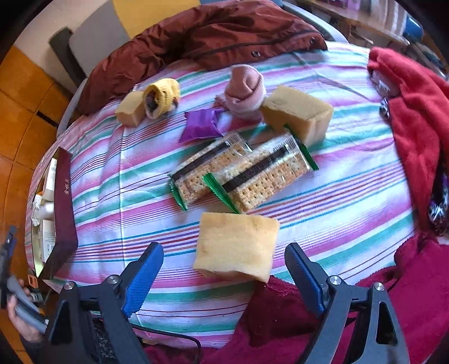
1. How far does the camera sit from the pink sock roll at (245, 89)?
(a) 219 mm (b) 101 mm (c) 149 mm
c
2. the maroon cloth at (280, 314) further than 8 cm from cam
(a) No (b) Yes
b
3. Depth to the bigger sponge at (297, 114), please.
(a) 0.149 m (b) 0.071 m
a
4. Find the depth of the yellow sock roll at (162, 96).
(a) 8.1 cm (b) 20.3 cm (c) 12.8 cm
b
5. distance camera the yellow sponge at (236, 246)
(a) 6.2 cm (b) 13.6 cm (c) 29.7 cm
b
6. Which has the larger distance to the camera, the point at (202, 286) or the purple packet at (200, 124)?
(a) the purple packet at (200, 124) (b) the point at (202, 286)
a
